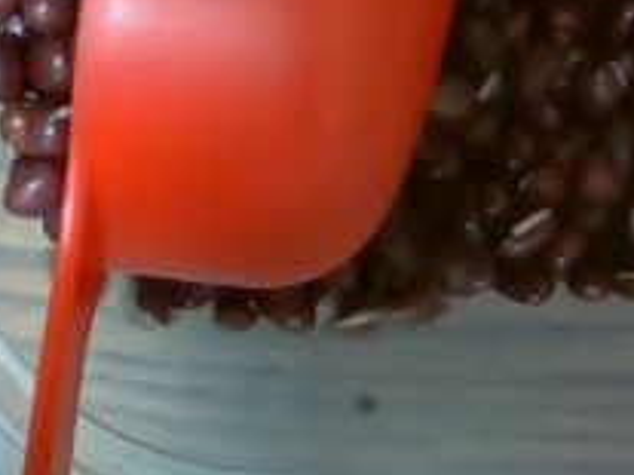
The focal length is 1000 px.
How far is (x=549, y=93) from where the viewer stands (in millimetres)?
129

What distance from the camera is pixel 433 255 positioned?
0.435 feet

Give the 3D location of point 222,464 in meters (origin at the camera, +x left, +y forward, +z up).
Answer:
(0.017, 0.176, -0.040)

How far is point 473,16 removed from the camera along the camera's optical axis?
126 mm

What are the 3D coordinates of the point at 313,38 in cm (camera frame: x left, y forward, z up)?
(0.1, 8.9, 1.7)

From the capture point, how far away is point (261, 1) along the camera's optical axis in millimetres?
87

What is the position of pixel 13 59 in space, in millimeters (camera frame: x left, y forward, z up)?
(38, 120, 22)

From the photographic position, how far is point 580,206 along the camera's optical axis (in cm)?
13.1

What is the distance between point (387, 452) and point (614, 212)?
0.205 ft

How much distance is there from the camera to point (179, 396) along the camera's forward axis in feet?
0.56

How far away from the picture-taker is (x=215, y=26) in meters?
0.09

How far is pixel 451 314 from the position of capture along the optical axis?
6.52 inches

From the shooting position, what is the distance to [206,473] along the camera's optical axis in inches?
6.95
